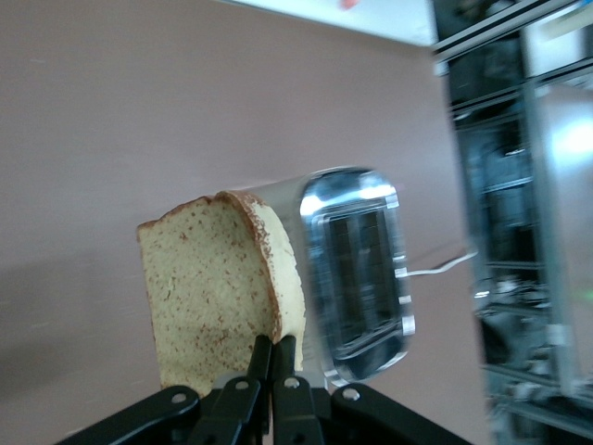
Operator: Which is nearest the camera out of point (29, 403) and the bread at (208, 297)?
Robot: Between the bread at (208, 297) and point (29, 403), the nearer to the camera turns out to be the bread at (208, 297).
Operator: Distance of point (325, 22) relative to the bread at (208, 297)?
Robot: The real-world distance between the bread at (208, 297) and point (325, 22) is approximately 630 millimetres.
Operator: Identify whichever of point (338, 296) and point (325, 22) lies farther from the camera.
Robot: Of point (338, 296) and point (325, 22), the camera is farther from point (325, 22).
